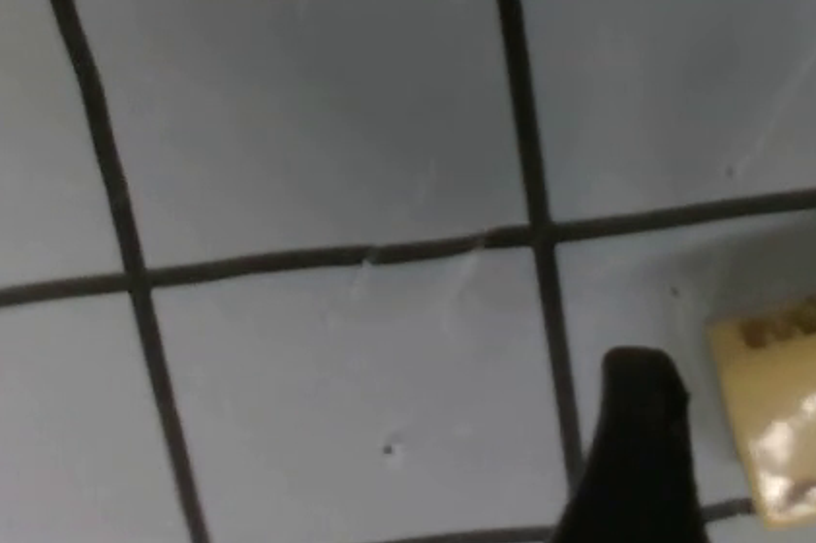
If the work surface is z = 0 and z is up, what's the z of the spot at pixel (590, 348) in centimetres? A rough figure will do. 0
